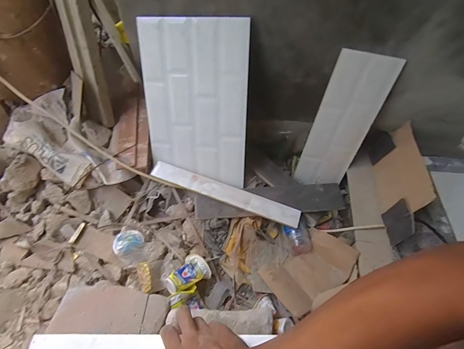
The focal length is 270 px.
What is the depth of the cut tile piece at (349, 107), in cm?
68.6
